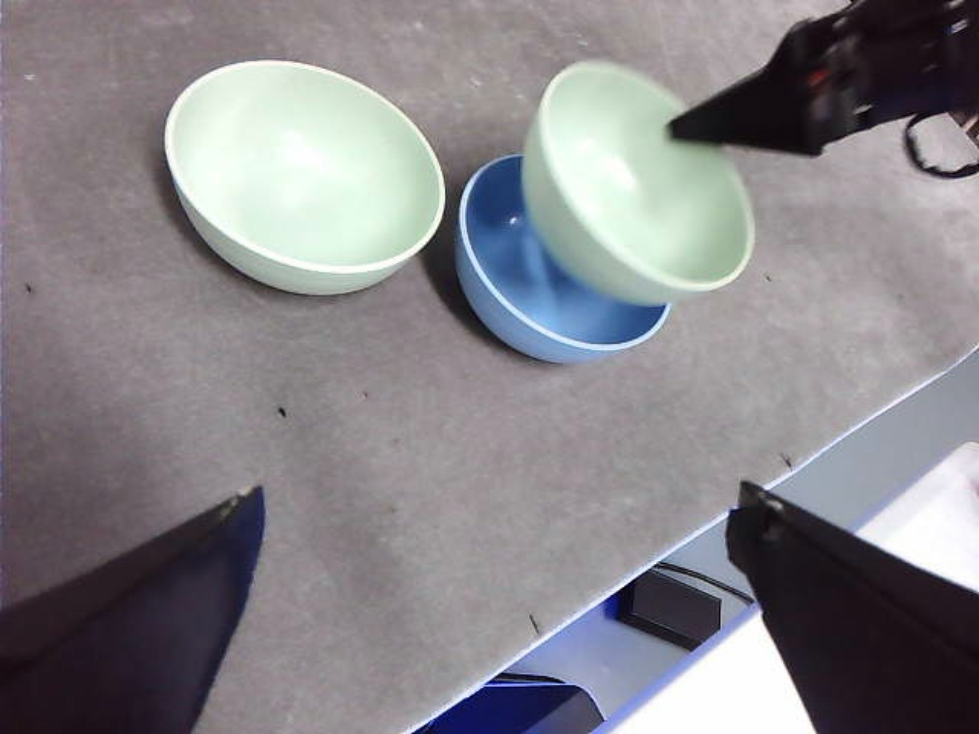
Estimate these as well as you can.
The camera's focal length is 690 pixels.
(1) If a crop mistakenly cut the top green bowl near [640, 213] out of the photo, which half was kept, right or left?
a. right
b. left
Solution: b
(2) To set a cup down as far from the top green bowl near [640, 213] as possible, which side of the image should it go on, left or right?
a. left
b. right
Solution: a
